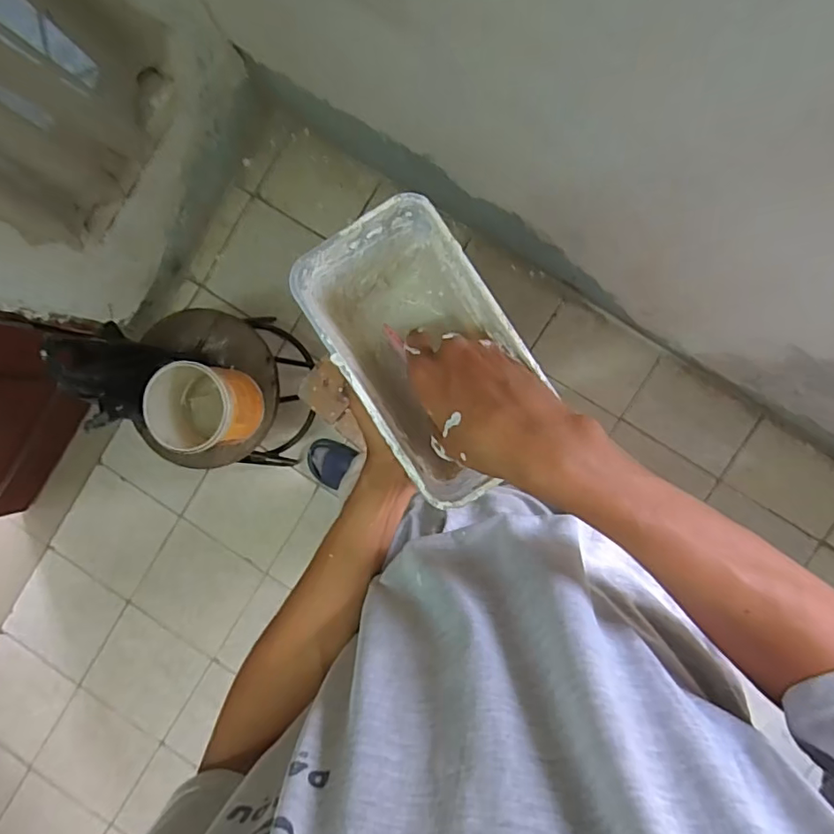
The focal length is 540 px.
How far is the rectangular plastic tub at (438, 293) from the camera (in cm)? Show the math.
Edges: (331, 235), (498, 484)
Real size ≈ 23.5 cm
Size in pixels = sqrt((498 - 331)^2 + (484 - 235)^2) = 300 px
Distance = focal length * real size / size in pixels = 540 * 23.5 / 300 = 42.3 cm
